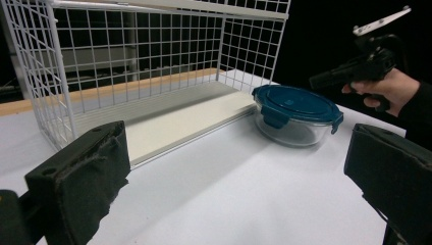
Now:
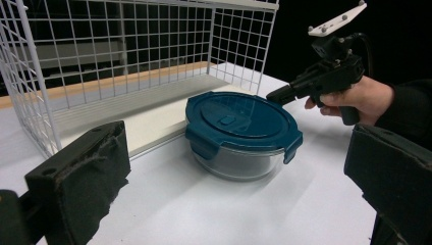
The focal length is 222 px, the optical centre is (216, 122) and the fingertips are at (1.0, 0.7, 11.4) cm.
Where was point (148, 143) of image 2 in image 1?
[160, 147]
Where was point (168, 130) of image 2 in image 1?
[180, 135]
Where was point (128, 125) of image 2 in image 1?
[141, 129]
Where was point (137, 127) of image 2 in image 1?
[149, 131]
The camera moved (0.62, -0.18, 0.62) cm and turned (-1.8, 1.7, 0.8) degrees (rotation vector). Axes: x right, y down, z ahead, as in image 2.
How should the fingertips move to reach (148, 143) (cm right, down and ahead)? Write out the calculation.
Match in image 1: (160, 147)
Lens distortion: small
With the camera's turn undone = (160, 147) rotated by (1.8, -1.7, -0.8) degrees = (153, 141)
Shift in x = 153 − 148 = 5 px, too small to triangulate
Depth ≈ 30.3 cm
Right of the camera = (x − centre x) × depth ÷ focal length = (148 − 216) × 30.3 ÷ 222 = -9.3 cm
Down from the camera = (y − centre y) × depth ÷ focal length = (143 − 122) × 30.3 ÷ 222 = 2.9 cm
Offset = (right, down, depth) − fingertips = (-9.3, 2.9, 30.3) − (1.0, 0.7, 11.4) = (-10.3, 2.2, 18.9) cm
Is that point where the fingertips would close? no
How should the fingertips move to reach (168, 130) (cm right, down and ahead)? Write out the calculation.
Match in image 1: (180, 135)
Lens distortion: small
With the camera's turn undone = (180, 135) rotated by (1.8, -1.7, -0.8) degrees = (173, 129)
Shift in x = 173 − 168 = 5 px, too small to triangulate
Depth ≈ 33.7 cm
Right of the camera = (x − centre x) × depth ÷ focal length = (168 − 216) × 33.7 ÷ 222 = -7.3 cm
Down from the camera = (y − centre y) × depth ÷ focal length = (130 − 122) × 33.7 ÷ 222 = 1.2 cm
Offset = (right, down, depth) − fingertips = (-7.3, 1.2, 33.7) − (1.0, 0.7, 11.4) = (-8.3, 0.5, 22.3) cm
Is that point where the fingertips would close? no
